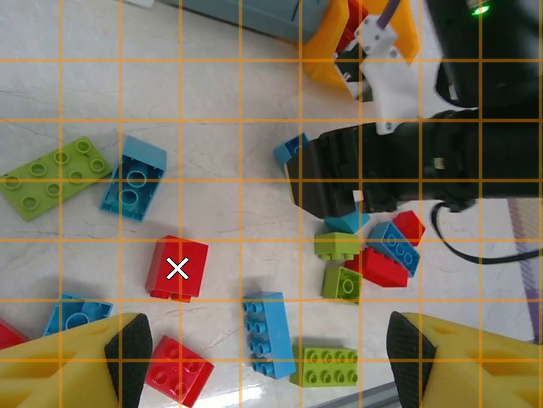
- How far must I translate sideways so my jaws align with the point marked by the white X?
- Left by 0.062 m
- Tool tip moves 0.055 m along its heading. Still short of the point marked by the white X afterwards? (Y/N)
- Y
